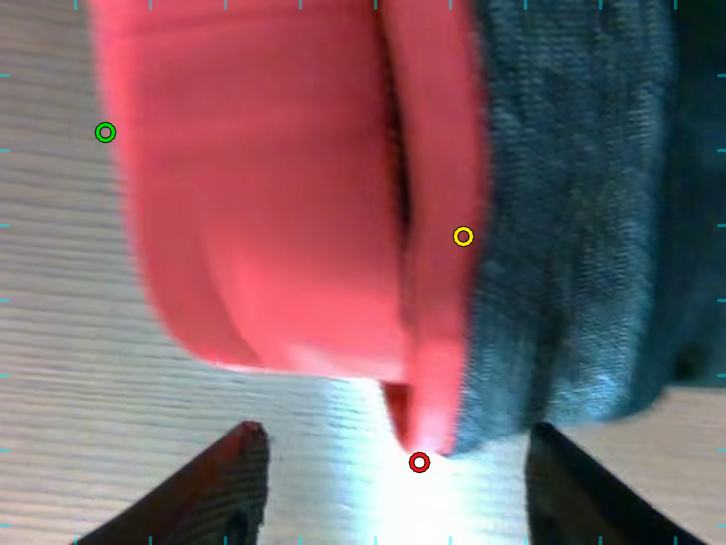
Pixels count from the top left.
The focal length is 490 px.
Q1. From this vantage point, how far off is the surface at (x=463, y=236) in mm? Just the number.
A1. 93

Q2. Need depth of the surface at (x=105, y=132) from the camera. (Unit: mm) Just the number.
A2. 115

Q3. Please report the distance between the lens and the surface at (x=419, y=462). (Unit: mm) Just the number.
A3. 169

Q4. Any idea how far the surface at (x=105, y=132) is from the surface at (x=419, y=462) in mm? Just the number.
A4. 137

